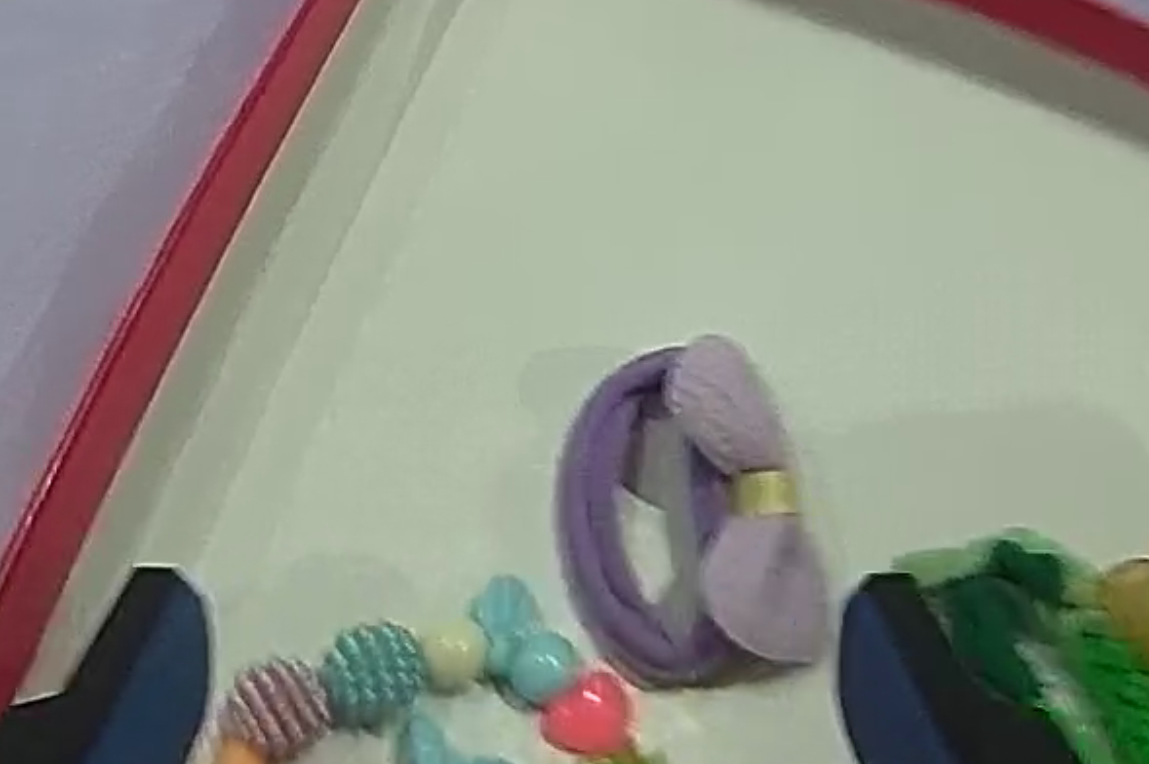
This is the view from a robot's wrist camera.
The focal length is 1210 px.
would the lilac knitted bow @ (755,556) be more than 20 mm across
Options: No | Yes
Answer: Yes
